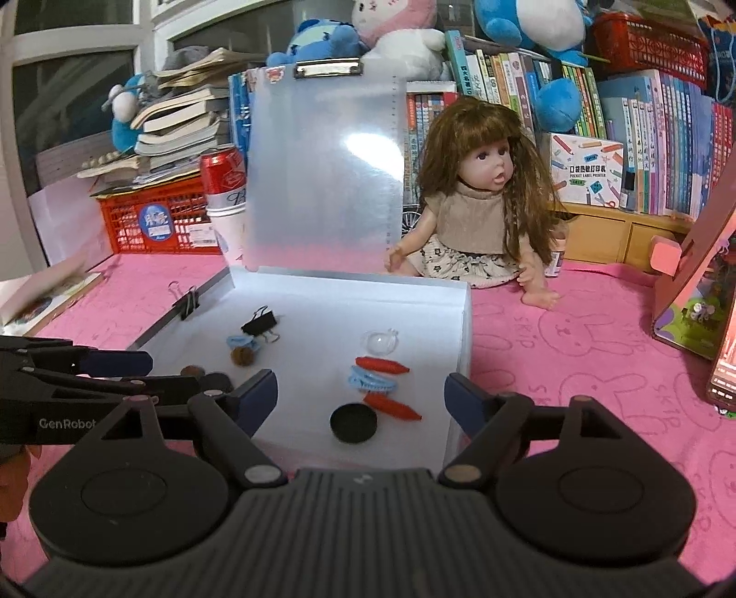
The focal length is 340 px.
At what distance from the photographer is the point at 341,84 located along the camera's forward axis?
1.378 feet

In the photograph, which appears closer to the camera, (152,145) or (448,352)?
(448,352)

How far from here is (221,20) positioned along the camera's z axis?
0.571 metres

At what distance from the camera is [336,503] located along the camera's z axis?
4.9 cm

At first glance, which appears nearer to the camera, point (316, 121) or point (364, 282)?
point (364, 282)

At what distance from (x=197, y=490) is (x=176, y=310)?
1.129 ft

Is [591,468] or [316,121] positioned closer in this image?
[591,468]

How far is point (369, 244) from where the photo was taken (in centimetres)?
44.5

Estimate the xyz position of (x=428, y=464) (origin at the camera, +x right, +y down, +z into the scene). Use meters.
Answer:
(0.042, 0.112, 0.201)

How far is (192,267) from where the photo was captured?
0.525 metres

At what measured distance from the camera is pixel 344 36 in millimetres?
417

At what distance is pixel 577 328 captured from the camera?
31.6 cm

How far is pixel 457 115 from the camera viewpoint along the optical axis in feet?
1.075

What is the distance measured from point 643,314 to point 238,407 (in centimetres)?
44.4

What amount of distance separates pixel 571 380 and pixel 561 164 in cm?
29.9

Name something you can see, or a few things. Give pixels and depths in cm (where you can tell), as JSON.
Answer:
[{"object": "blue clip", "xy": [373, 382], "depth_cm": 26.2}, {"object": "black disc", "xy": [353, 422], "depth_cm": 23.3}, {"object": "clear dome", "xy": [379, 343]}, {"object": "doll", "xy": [478, 202], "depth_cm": 37.5}, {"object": "black binder clip", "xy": [260, 324], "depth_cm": 33.9}]

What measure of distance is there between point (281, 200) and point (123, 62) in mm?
696

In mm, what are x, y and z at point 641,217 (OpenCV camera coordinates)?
(406, -110, 369)
